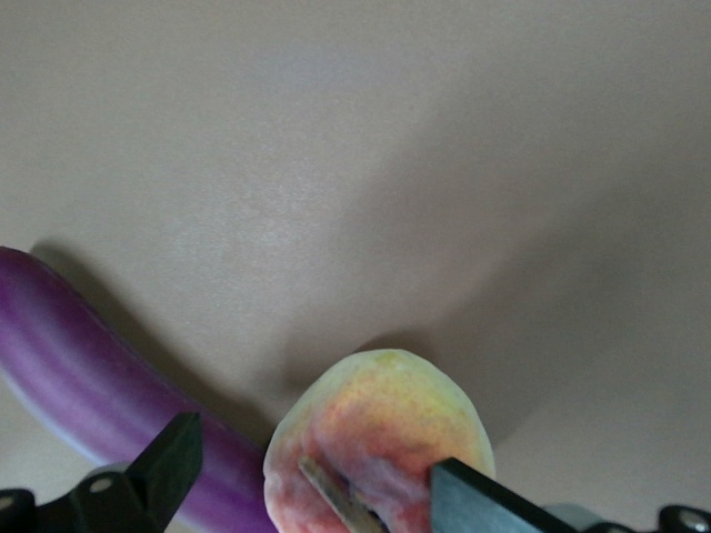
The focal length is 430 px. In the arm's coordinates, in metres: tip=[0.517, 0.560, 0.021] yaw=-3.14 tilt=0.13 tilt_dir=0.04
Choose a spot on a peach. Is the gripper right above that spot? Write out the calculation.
Peach: at (378, 438)
Going straight down, the gripper lands at: (330, 424)
Gap right in the image ≈ 0.020 m
Gap up in the image ≈ 0.008 m (measured parallel to the ground, though from here the point appears below the landing spot)
Image right, in the arm's axes = (cos(yaw), sin(yaw)) = (cos(-3.14), sin(-3.14)) = (-1.000, -0.002)
Image up, in the arm's axes = (-sin(yaw), cos(yaw)) = (0.002, -1.000)
Move = gap right × image right + gap up × image up = 0.020 × (-1.000, -0.002) + 0.008 × (0.002, -1.000) = (-0.020, -0.008) m
Goal = tip + move = (0.517, 0.560) + (-0.020, -0.008) = (0.497, 0.552) m
Distance to move = √((-0.020)² + (-0.008)²) = 0.022 m
Lined up (within 0.02 m)? 0.022 ≥ 0.02, so no
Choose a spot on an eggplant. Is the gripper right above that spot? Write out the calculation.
Eggplant: at (99, 390)
Going straight down, the gripper lands at: (330, 424)
Gap right in the image ≈ -0.091 m
Gap up in the image ≈ 0.012 m
Image right, in the arm's axes = (cos(yaw), sin(yaw)) = (cos(-3.14), sin(-3.14)) = (-1.000, -0.002)
Image up, in the arm's axes = (-sin(yaw), cos(yaw)) = (0.002, -1.000)
Move = gap right × image right + gap up × image up = -0.091 × (-1.000, -0.002) + 0.012 × (0.002, -1.000) = (0.091, -0.012) m
Goal = tip + move = (0.517, 0.560) + (0.091, -0.012) = (0.608, 0.548) m
Distance to move = √(0.091² + (-0.012)²) = 0.092 m
Lined up (within 0.02 m)? 0.092 ≥ 0.02, so no
